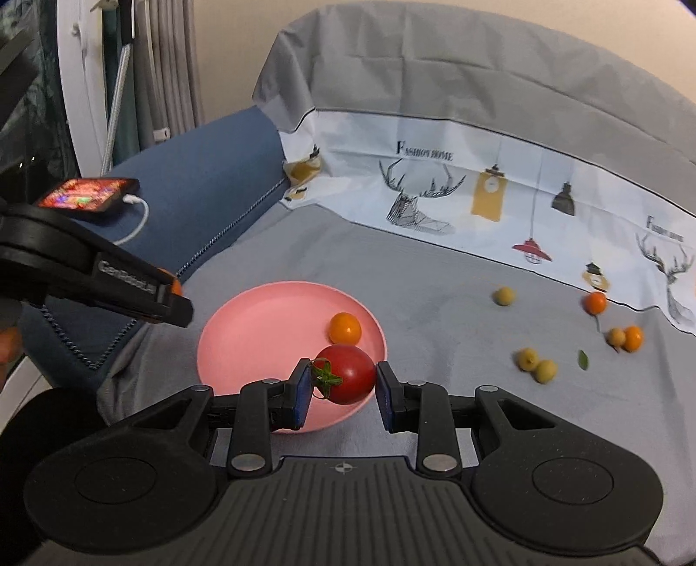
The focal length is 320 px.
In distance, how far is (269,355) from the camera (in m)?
0.347

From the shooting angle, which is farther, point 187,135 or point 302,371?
point 187,135

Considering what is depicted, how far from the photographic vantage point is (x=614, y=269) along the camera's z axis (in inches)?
18.95

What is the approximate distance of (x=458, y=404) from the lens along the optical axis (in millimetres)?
91

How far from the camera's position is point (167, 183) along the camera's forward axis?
0.370m

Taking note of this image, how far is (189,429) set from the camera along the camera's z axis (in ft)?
0.220

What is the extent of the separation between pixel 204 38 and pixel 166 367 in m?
1.037

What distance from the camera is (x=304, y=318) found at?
15.27 inches

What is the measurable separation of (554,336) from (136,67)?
1044mm

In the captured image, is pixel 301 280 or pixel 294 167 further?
pixel 294 167

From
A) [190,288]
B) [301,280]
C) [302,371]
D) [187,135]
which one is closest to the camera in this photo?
[302,371]

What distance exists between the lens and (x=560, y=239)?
1.764 feet

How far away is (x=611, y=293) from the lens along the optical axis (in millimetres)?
441

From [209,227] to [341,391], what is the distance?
393mm

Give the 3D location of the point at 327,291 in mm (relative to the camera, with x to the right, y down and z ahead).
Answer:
(-22, 0, 400)

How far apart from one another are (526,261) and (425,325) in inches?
10.10

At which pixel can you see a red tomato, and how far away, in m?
(348, 373), 0.131 m

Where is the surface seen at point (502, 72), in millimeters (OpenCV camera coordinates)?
(307, -428, 475)
